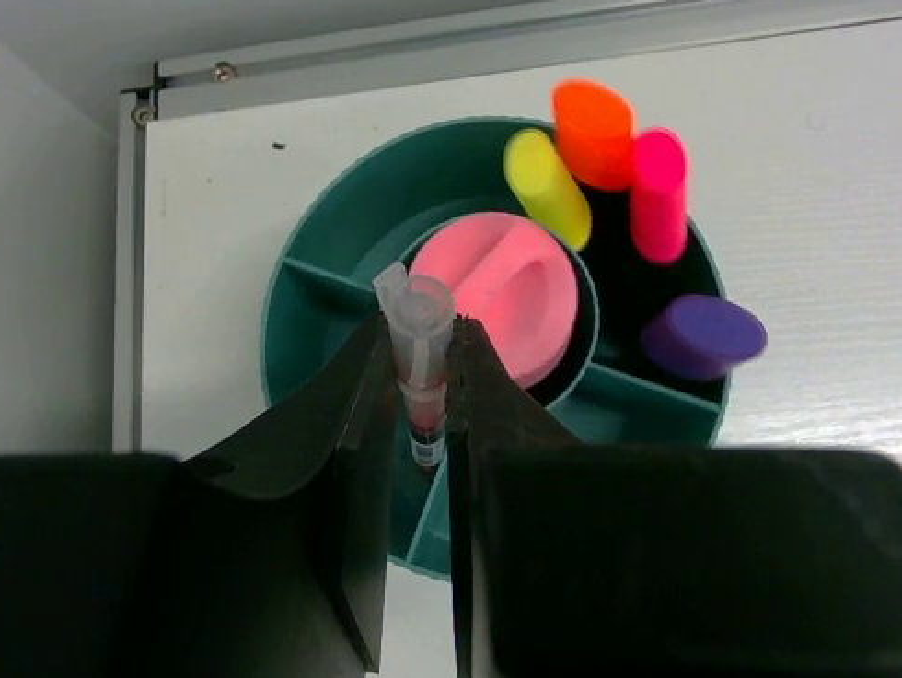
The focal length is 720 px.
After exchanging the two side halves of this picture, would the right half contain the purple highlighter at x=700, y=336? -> no
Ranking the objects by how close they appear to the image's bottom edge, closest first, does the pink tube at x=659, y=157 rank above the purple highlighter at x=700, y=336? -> no
